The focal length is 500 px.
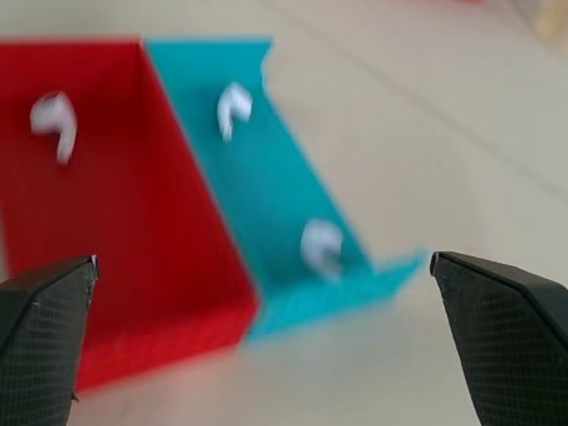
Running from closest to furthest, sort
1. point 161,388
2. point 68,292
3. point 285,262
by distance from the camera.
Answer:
1. point 68,292
2. point 161,388
3. point 285,262

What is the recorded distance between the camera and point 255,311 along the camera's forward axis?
0.550 ft

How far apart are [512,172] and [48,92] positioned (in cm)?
28.1

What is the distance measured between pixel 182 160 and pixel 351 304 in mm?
91

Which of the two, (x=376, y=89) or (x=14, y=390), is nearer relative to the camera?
(x=14, y=390)

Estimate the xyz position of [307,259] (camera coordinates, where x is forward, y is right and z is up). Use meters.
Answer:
(0.221, 0.010, -0.021)

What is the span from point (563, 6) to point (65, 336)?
584 mm

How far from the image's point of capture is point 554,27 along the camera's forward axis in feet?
1.725

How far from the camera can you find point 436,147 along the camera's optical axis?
12.78 inches

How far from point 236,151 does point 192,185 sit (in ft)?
0.208

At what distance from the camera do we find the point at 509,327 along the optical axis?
7.8 centimetres

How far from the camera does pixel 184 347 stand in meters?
0.166

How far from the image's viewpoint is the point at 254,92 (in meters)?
0.293

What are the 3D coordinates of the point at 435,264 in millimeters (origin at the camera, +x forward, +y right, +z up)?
(105, 31, -11)

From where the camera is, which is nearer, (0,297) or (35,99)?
(0,297)

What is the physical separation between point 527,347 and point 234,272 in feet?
0.360

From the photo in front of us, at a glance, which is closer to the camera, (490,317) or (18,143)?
(490,317)

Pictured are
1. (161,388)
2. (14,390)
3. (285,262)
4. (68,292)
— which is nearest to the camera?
(14,390)

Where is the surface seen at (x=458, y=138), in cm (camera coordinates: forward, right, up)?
(34.1, 11.4, 4.9)

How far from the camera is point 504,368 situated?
0.080 meters

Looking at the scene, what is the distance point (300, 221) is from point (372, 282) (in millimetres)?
56

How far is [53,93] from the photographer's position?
0.239 metres

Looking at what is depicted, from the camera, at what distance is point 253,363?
0.182 metres
